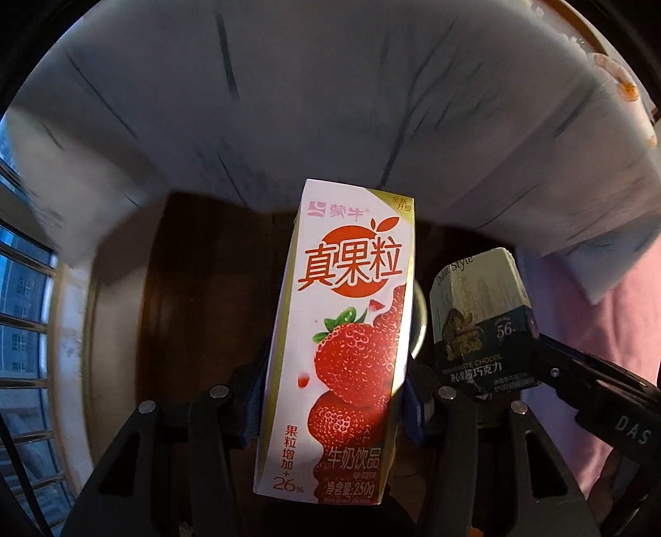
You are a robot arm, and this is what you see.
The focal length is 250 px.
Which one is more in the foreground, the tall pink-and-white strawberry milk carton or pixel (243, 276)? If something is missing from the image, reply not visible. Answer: The tall pink-and-white strawberry milk carton
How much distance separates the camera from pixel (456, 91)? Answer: 7.8 centimeters
